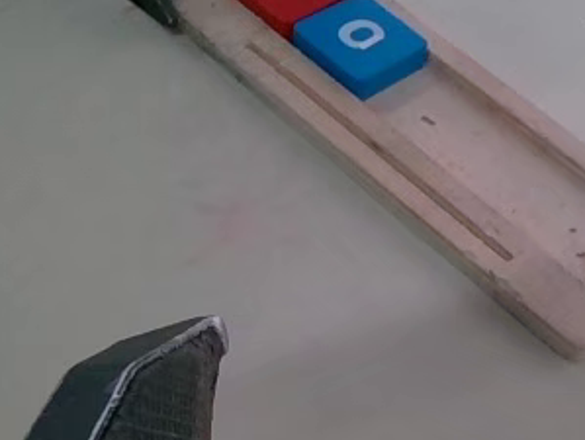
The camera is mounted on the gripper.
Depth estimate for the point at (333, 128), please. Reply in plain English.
I'd estimate 22.8 centimeters.
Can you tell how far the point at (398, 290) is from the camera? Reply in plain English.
Estimated at 19.6 centimeters.
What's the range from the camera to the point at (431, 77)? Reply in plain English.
It's about 24.5 centimeters away.
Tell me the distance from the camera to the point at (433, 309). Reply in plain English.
19.2 centimeters from the camera.
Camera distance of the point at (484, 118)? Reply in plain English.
Looks like 23.4 centimeters.
